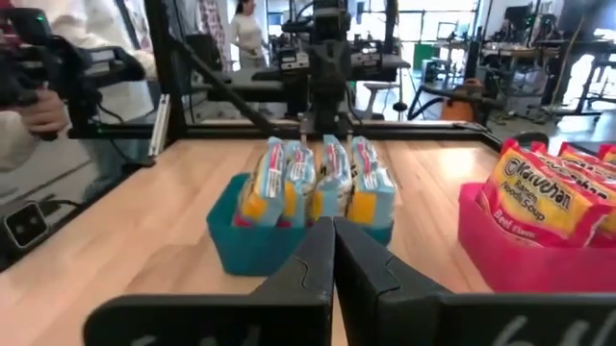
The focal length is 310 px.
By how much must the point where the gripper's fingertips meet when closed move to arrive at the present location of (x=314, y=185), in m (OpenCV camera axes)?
(-0.003, -0.008, 0.187)

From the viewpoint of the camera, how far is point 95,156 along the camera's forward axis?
2.132 ft

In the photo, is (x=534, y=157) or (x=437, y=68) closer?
(x=534, y=157)

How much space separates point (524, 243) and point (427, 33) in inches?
188.59

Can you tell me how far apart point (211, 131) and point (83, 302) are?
0.53 metres

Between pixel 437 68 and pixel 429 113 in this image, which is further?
pixel 437 68

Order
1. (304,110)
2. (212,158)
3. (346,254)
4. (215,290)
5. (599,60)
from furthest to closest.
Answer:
(599,60), (304,110), (212,158), (215,290), (346,254)

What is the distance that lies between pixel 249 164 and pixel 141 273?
1.022 ft

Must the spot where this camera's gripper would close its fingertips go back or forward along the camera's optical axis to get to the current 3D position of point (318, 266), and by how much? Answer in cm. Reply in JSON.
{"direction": "back", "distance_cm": 4.0}

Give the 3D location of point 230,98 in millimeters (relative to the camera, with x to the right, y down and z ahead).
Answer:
(-175, -173, 719)

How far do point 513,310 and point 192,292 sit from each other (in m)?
0.32

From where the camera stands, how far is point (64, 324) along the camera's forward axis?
267 millimetres

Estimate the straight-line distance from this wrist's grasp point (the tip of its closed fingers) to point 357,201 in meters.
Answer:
0.17

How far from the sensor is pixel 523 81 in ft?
12.85

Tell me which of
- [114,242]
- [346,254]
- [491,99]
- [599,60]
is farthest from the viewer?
[599,60]

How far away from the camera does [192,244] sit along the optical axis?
1.212 feet

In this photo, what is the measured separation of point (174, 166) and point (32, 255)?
276 millimetres

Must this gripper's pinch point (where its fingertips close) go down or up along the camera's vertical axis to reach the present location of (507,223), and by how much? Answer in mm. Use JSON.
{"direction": "down", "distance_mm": 32}

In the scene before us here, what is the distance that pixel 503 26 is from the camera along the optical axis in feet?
13.16

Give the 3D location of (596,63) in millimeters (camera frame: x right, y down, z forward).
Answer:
(3466, -1320, 3721)

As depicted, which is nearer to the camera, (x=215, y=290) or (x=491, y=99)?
(x=215, y=290)

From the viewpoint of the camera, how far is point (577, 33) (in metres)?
3.48

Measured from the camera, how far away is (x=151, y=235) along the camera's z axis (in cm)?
38.4

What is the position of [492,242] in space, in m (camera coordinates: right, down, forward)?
(0.182, 0.067, 0.306)

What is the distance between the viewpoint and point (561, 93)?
12.563 feet

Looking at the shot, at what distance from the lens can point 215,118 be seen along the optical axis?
0.88 metres

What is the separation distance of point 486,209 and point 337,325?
0.21 metres
